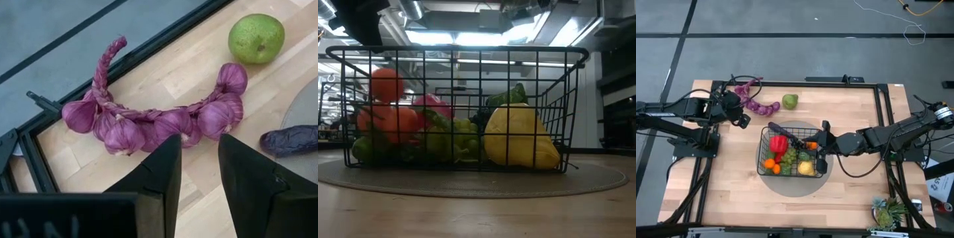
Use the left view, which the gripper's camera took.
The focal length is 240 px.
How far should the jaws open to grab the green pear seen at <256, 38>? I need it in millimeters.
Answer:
80 millimeters
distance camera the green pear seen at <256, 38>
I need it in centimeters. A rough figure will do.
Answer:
34 centimeters
